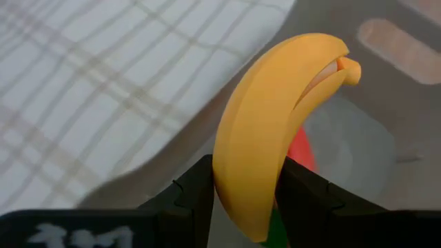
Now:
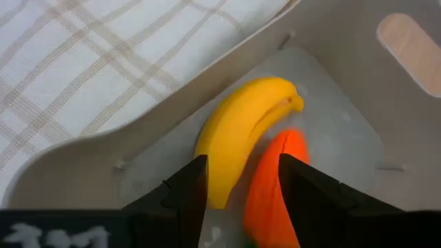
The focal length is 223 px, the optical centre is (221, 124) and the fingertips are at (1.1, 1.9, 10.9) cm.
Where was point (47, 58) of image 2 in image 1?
[77, 112]
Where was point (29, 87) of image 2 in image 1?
[64, 139]
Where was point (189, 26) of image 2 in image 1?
[196, 64]
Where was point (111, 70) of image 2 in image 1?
[130, 114]
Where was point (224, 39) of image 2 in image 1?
[229, 70]
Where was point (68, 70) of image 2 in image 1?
[94, 120]
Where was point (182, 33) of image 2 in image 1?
[191, 72]
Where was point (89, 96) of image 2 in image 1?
[113, 140]
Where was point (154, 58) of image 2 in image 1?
[167, 98]
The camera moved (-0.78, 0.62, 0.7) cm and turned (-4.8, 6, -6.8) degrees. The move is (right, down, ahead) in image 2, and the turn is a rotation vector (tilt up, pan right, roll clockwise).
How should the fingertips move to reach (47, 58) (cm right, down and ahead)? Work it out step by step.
Same point in image 1: (77, 112)
Lens distortion: small
With the camera's turn undone = (77, 112) rotated by (4.8, -6, 6.8) degrees = (43, 71)
Disparity in y = 71 − 58 = 13 px
Pixels from centre = 71 − 124 = -53 px
Depth = (focal length × move down − pixels from centre × move ahead) / disparity = (223 × 0.62 − (-53) × 0.7) / 13 = (138.26 − (-37.1)) / 13 = 175.36 / 13 = 13.5 cm
Right of the camera ≈ -10.7 cm
Down from the camera ≈ -4.0 cm
From the fingertips = (right, down, depth) − fingertips = (-10.7, -4.0, 13.5) − (1.1, 1.9, 10.9) = (-11.8, -5.9, 2.6) cm
Would closing now pinch that exact spot? no
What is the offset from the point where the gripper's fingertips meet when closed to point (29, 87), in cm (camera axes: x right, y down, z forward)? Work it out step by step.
Same point in image 1: (64, 139)
Lens distortion: small
With the camera's turn undone = (64, 139) rotated by (4.8, -6, 6.8) degrees = (26, 99)
Disparity in y = 99 − 87 = 12 px
Pixels from centre = 99 − 124 = -25 px
Depth = (focal length × move down − pixels from centre × move ahead) / disparity = (223 × 0.62 − (-25) × 0.7) / 12 = (138.26 − (-17.5)) / 12 = 155.76 / 12 = 13.0 cm
Right of the camera ≈ -11.4 cm
Down from the camera ≈ -2.2 cm
From the fingertips = (right, down, depth) − fingertips = (-11.4, -2.2, 13.0) − (1.1, 1.9, 10.9) = (-12.5, -4.1, 2.1) cm
Would closing now pinch that exact spot? no
